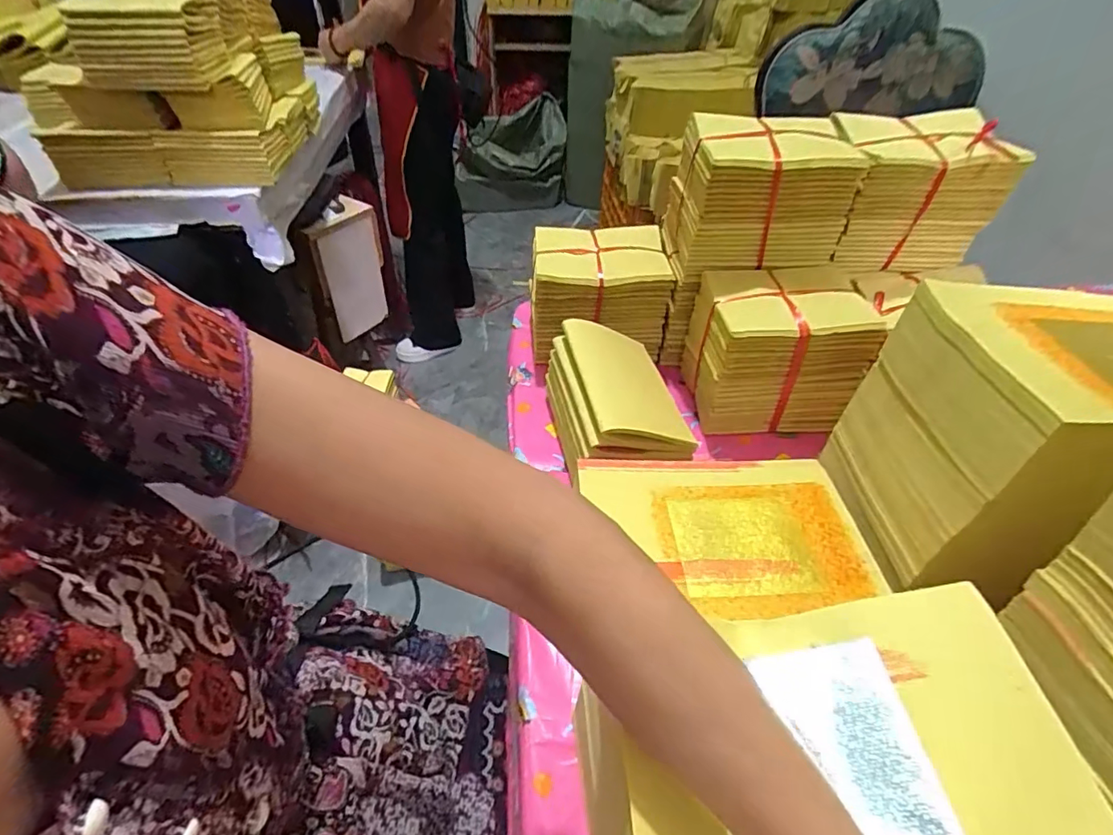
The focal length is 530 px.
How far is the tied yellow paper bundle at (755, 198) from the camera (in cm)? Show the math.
Edges: (671, 200), (854, 200)
Actual size ~ 20.4 cm
Apparent size = 854 - 671 = 183 px
Distance = focal length * actual size / apparent size = 530 * 20.4 / 183 = 59.1 cm
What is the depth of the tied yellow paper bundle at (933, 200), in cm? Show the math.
Edges: (833, 259), (1033, 154)
Actual size ~ 25.3 cm
Apparent size = sqrt((1033 - 833)**2 + (259 - 154)**2) = 226 px
Distance = focal length * actual size / apparent size = 530 * 25.3 / 226 = 59.3 cm
